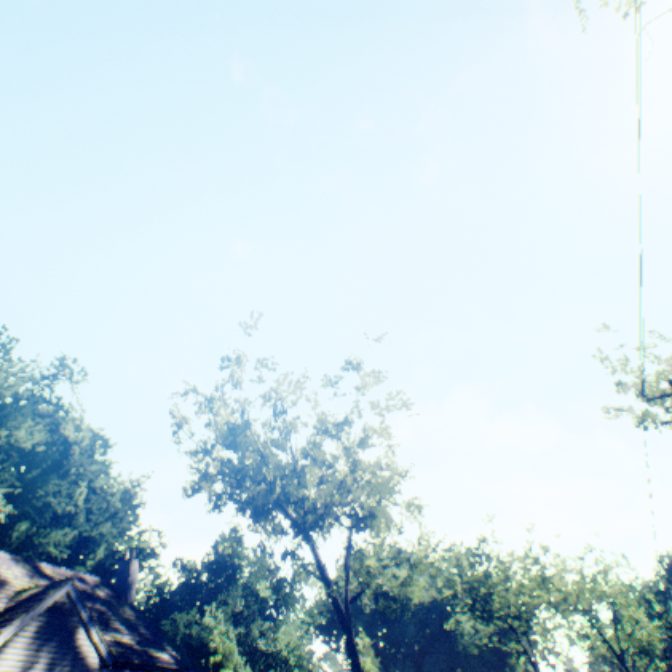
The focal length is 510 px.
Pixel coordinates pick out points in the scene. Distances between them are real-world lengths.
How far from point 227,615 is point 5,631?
60.4 metres

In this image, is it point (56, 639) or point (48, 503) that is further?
point (48, 503)

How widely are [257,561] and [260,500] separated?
64065 mm

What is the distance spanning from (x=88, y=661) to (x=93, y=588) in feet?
21.2

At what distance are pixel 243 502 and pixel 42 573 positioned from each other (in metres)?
11.8

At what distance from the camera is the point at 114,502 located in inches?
2331

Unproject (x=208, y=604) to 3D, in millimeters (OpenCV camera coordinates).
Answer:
(-19239, 37885, 77827)

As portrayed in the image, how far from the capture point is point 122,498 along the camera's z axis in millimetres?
59600

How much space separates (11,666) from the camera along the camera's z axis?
17583 mm

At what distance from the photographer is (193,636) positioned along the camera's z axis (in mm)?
68918

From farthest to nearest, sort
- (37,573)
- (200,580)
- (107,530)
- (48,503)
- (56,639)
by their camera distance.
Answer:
(200,580), (107,530), (48,503), (37,573), (56,639)

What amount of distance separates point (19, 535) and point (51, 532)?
12.9 ft

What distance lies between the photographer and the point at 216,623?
2775 inches

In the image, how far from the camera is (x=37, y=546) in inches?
1860

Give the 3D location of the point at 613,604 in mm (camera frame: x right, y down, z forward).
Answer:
(40079, 38691, 87418)

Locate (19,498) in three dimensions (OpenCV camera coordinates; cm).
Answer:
(-3025, 1515, 4769)

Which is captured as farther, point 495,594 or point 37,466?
point 495,594

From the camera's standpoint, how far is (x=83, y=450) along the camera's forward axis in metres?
52.2

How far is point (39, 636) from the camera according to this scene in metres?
18.8

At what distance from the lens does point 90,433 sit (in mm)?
51576

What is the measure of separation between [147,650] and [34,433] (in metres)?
31.4

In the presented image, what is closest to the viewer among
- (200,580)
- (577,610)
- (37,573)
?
(37,573)
